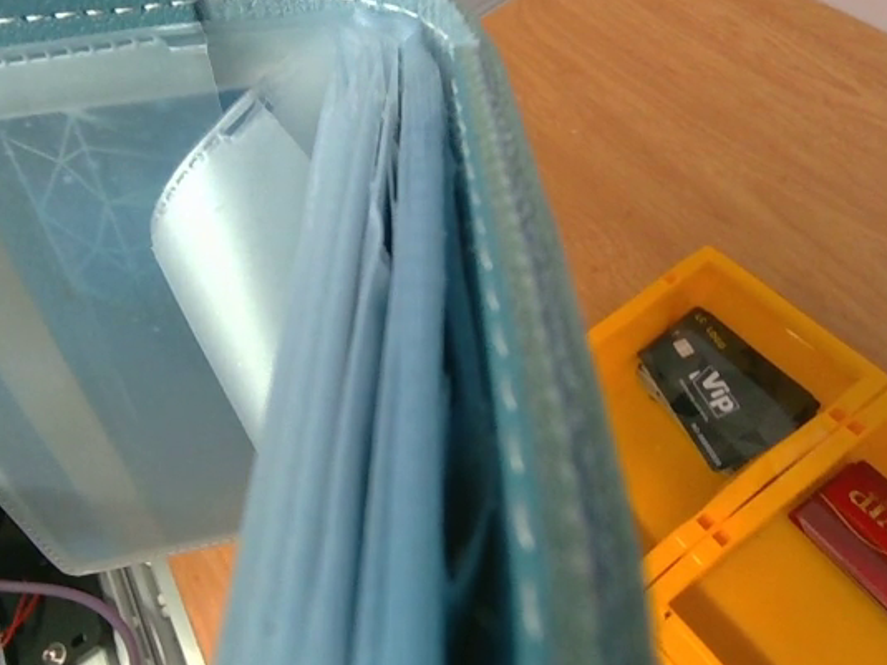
Prompt: To shift a digital zoom from framing the dark grey credit card near (728, 392) to framing the red credit card near (877, 549), which horizontal direction must the view pan in the image, left or right?
[a] right
[b] left
Response: a

Prompt: Does a tool sliding straight from the red credit card near (877, 549) to the dark grey credit card near (728, 392) move toward the image's right edge?
[a] no
[b] yes
Response: a

